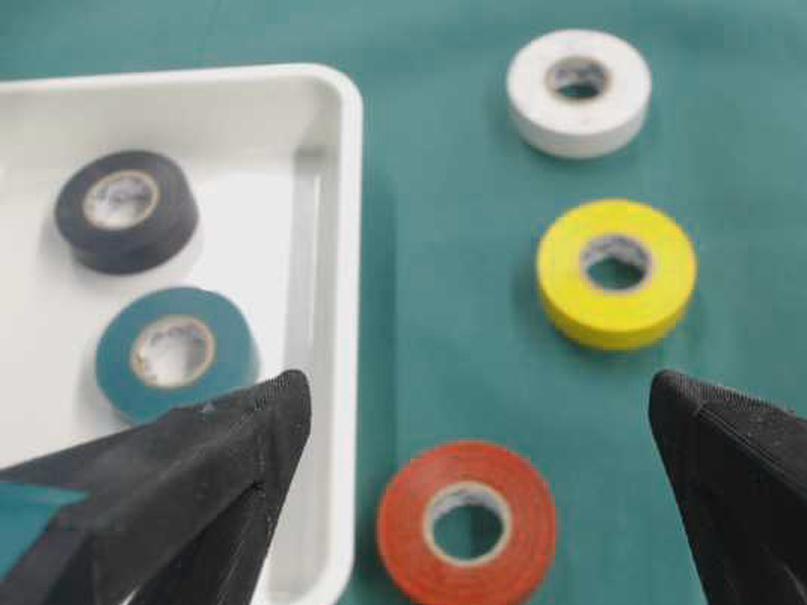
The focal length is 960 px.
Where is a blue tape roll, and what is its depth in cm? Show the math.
Location: (192, 313)
Edge pixels: (97, 376), (244, 323)
Apparent size = sqrt((244 - 97)^2 + (376 - 323)^2) = 156 px
Real size: about 7.0 cm
Depth = focal length * real size / apparent size = 960 * 7.0 / 156 = 43.1 cm
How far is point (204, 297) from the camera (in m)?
0.45
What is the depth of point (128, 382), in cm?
43.2
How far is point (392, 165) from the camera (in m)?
0.51
